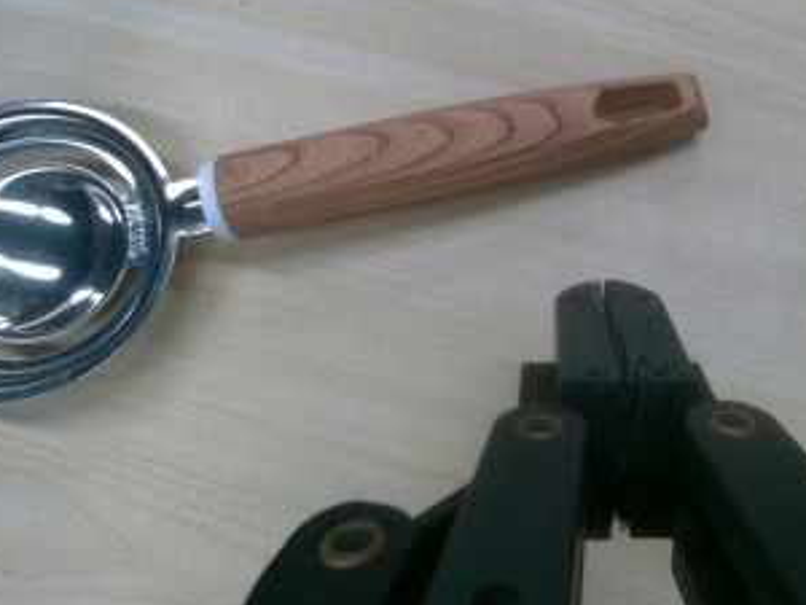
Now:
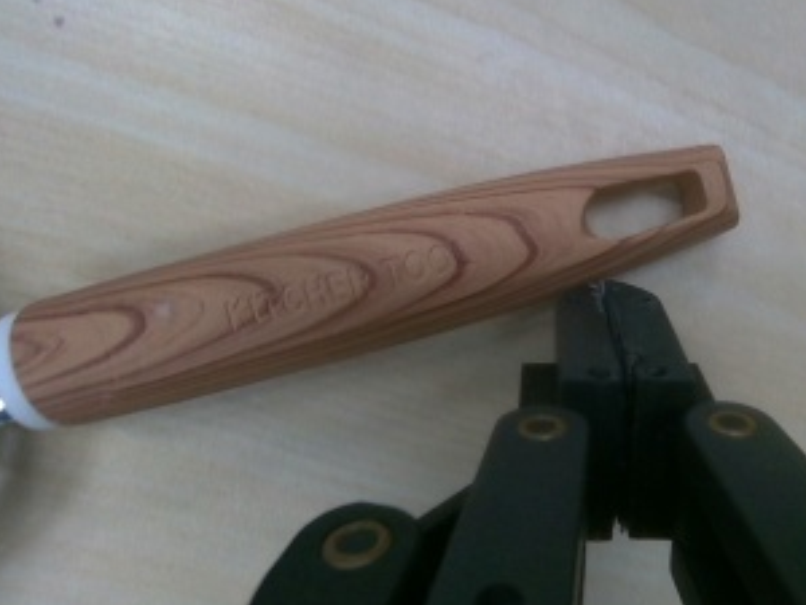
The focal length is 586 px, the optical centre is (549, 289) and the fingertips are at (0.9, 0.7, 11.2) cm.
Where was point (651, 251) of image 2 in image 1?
[644, 135]
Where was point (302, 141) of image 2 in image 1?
[397, 61]
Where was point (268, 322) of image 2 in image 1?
[380, 159]
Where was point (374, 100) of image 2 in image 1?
[440, 35]
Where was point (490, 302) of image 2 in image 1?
[530, 161]
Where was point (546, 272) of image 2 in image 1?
[570, 140]
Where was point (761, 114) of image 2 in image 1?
[712, 28]
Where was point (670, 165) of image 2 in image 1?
[657, 79]
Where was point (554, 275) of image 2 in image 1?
[575, 143]
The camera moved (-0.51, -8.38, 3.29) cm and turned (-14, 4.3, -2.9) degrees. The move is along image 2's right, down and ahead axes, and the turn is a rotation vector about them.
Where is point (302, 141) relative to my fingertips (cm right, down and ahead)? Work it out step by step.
Match in image 1: (397, 61)
Lens distortion: small
Without the rotation = (397, 61) rotated by (14, -4.3, 2.9) degrees = (341, -144)
Disparity in y = -144 - 141 = -285 px
Pixels from centre = -144 - 289 = -433 px
Depth = (focal length * move down - pixels from centre * move ahead) / disparity = (586 * (-8.38) - (-433) * 3.29) / (-285) = (-4910.68 - (-1424.57)) / (-285) = -3486.11 / (-285) = 12.2 cm
Right of the camera = (x - centre x) * depth / focal length = (302 - 549) * 12.2 / 586 = -5.1 cm
Down from the camera = (y - centre y) * depth / focal length = (141 - 289) * 12.2 / 586 = -3.1 cm
From the fingertips = (right, down, depth) - fingertips = (-5.1, -3.1, 12.2) - (0.9, 0.7, 11.2) = (-6.0, -3.8, 1.0) cm
If I closed now, would that point be between the fingertips? no
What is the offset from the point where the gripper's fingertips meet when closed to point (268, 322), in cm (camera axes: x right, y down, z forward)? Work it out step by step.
Match in image 1: (380, 159)
Lens distortion: small
Without the rotation = (380, 159) rotated by (14, -4.3, 2.9) degrees = (324, -20)
Disparity in y = -20 - 322 = -342 px
Pixels from centre = -20 - 289 = -309 px
Depth = (focal length * move down - pixels from centre * move ahead) / disparity = (586 * (-8.38) - (-309) * 3.29) / (-342) = (-4910.68 - (-1016.61)) / (-342) = -3894.07 / (-342) = 11.4 cm
Right of the camera = (x - centre x) * depth / focal length = (268 - 549) * 11.4 / 586 = -5.5 cm
Down from the camera = (y - centre y) * depth / focal length = (322 - 289) * 11.4 / 586 = 0.6 cm
From the fingertips = (right, down, depth) - fingertips = (-5.5, 0.6, 11.4) - (0.9, 0.7, 11.2) = (-6.4, -0.1, 0.2) cm
If I closed now, would that point be between the fingertips? no
